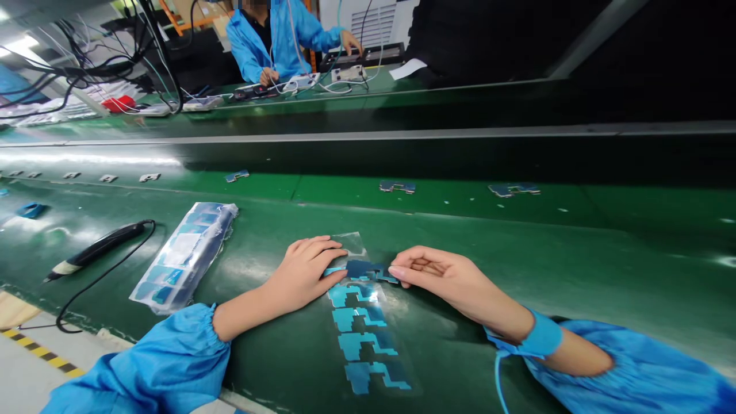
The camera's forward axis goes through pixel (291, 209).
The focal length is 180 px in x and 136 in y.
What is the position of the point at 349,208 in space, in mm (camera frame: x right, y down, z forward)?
(117, -4, 369)

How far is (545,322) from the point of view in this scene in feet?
0.596

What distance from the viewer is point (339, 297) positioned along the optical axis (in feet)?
0.893

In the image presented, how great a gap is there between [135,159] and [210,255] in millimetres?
692

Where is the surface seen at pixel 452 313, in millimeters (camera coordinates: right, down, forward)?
(215, 182, 243)

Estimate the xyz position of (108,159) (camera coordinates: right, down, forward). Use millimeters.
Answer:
(-745, -271, 742)

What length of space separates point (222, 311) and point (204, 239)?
0.161m

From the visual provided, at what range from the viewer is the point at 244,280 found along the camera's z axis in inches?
12.42

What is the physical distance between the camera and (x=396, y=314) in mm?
250

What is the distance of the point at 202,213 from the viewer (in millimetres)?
391

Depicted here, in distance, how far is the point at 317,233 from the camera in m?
0.346

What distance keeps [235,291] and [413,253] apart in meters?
0.282

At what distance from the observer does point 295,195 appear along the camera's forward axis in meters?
0.426

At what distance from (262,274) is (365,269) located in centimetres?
17.0

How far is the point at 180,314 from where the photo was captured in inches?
10.04

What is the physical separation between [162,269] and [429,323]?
0.421 metres

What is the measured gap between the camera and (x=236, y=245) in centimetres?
36.2

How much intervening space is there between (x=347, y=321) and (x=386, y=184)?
0.342 metres
